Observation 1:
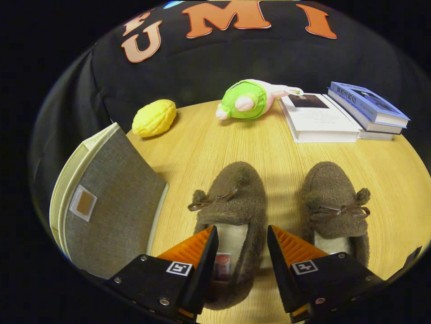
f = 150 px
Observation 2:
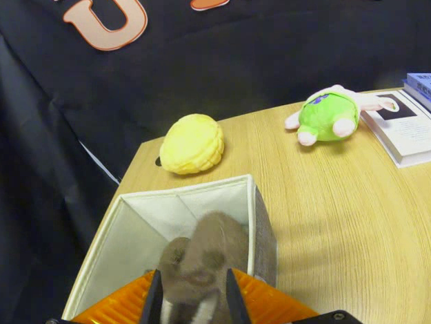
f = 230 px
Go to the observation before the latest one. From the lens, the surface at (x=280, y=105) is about 39 centimeters away.
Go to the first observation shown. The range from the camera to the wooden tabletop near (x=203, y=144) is 37 centimeters.
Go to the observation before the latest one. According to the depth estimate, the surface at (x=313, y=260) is 5 centimeters from the camera.
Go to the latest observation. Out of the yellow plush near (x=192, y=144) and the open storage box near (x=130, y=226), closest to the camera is the open storage box.
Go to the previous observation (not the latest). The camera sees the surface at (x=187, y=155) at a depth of 35 centimeters.
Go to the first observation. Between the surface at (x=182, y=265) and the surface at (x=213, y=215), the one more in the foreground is the surface at (x=182, y=265).
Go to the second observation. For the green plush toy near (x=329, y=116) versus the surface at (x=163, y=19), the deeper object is the surface at (x=163, y=19).
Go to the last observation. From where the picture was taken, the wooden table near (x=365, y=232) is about 28 centimeters away.
